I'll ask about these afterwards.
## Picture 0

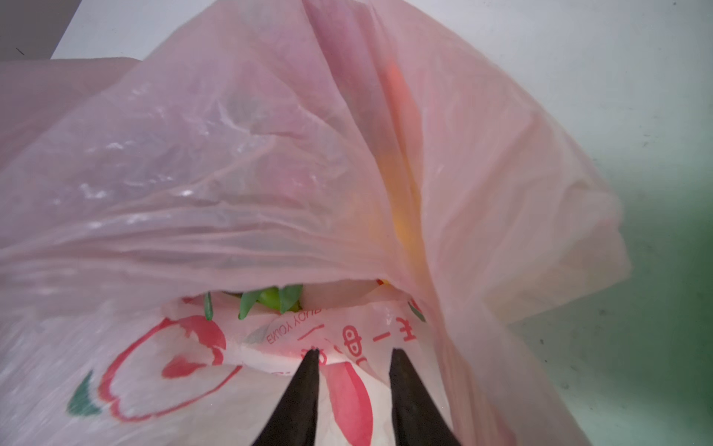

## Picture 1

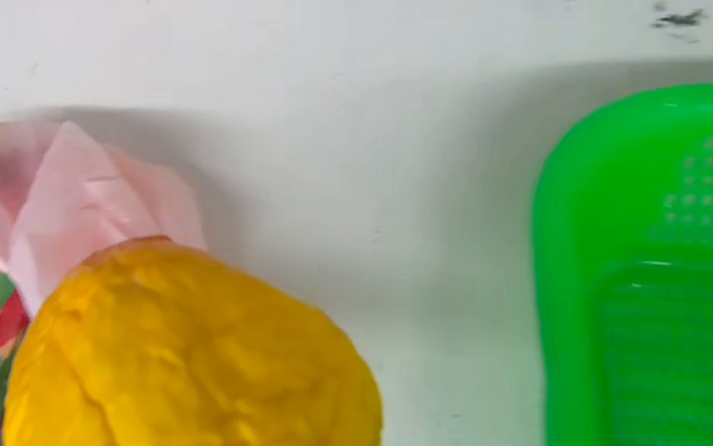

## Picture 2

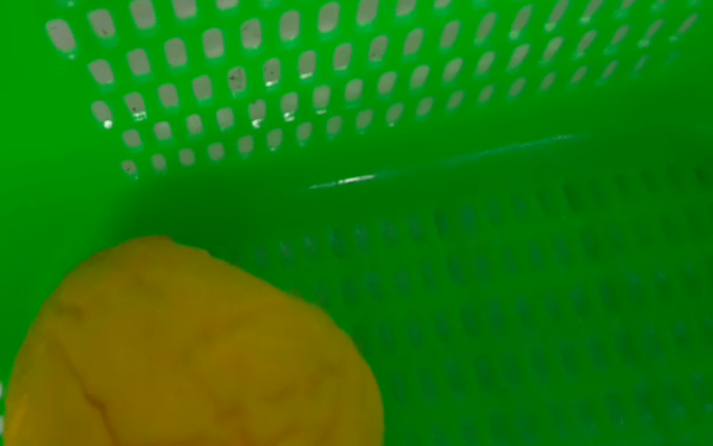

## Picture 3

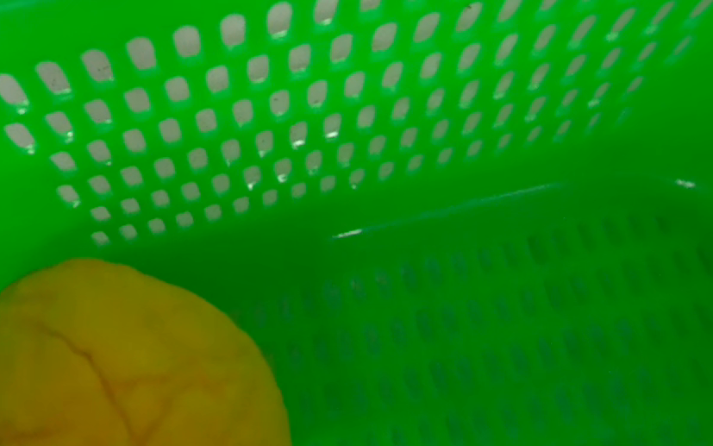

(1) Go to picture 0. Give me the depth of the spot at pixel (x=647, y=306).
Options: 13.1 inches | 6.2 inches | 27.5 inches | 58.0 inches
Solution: 6.2 inches
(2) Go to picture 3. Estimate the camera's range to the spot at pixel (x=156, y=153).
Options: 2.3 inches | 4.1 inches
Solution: 4.1 inches
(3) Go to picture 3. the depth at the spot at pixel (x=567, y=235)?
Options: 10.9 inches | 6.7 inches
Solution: 6.7 inches
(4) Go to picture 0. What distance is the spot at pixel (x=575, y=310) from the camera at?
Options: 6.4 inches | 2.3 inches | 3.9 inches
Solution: 6.4 inches
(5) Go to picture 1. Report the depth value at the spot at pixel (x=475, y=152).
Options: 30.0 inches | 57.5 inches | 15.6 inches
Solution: 15.6 inches
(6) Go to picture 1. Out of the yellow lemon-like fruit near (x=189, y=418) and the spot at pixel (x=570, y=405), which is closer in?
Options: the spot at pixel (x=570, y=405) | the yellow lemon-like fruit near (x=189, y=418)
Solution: the yellow lemon-like fruit near (x=189, y=418)
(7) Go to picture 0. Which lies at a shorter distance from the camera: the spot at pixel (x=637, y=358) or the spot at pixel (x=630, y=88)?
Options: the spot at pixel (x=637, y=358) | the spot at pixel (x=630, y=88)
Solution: the spot at pixel (x=637, y=358)
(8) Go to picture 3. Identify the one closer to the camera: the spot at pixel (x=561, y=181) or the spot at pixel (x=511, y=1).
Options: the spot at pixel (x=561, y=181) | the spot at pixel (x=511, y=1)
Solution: the spot at pixel (x=511, y=1)
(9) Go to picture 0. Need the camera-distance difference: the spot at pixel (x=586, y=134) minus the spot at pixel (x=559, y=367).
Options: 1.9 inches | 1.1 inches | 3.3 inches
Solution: 1.1 inches
